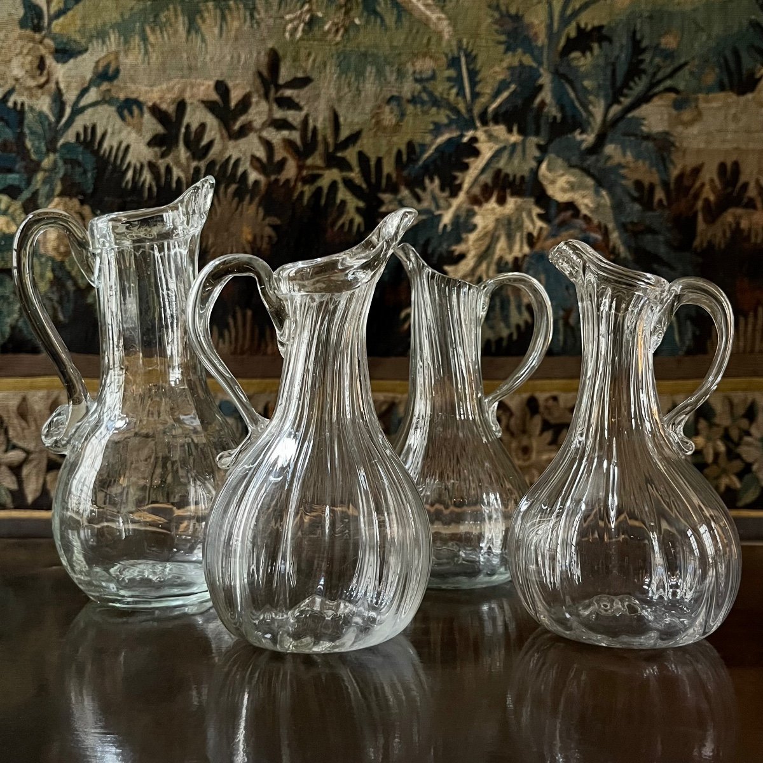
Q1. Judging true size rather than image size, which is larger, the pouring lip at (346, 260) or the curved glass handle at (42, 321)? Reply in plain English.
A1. If the pouring lip at (346, 260) and the curved glass handle at (42, 321) were placed side by side, the bigger would be the curved glass handle.

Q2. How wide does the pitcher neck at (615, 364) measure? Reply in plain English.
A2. The width of the pitcher neck at (615, 364) is 37 mm.

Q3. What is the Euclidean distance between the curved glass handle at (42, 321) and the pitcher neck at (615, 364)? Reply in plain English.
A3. As the crow flies, the curved glass handle at (42, 321) to the pitcher neck at (615, 364) is 329 mm.

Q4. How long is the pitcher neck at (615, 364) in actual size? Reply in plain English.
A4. At its longest, the pitcher neck at (615, 364) measures roughly 81 mm.

